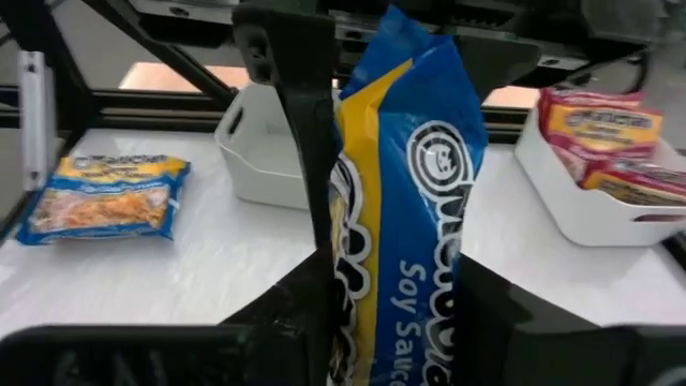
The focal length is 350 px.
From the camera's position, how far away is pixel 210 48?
14.3 cm

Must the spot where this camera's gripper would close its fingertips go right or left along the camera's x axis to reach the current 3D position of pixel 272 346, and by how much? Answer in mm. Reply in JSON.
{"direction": "left", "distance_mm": 19}

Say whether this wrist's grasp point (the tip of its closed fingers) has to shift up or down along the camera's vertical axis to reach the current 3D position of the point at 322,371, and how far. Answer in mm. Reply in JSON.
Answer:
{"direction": "down", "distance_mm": 20}

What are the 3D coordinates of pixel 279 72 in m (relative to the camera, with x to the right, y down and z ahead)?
(-0.020, -0.038, 0.107)

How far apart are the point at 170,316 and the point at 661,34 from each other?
35.5 cm

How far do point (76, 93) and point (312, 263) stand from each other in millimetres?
486

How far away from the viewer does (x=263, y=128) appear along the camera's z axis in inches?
18.05

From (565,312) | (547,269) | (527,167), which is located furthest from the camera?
(527,167)

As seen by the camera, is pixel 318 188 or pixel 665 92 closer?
pixel 318 188

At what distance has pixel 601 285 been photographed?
1.187ft

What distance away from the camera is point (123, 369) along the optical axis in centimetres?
3.6

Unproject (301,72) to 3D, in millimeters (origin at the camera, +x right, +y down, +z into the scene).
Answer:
(-13, -38, 108)

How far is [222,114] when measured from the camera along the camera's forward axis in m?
0.479

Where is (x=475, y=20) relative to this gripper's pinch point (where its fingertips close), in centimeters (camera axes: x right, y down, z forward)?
(3.6, -8.0, 1.2)

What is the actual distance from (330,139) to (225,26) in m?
0.070

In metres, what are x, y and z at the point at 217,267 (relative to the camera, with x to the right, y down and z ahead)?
(-0.124, 0.070, 0.335)

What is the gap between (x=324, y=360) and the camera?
77 mm

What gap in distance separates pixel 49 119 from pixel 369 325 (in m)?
0.481

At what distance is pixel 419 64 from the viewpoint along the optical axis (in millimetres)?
72

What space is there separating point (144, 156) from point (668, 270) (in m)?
0.598

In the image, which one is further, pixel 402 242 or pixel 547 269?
pixel 547 269

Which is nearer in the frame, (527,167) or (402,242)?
(402,242)

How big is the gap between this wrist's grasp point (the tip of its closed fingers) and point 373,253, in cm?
3.8

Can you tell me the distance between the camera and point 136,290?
312mm

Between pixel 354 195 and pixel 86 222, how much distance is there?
34.3 centimetres

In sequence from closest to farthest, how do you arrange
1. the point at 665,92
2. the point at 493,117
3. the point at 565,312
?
1. the point at 565,312
2. the point at 493,117
3. the point at 665,92

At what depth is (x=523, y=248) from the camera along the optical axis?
38.7 cm
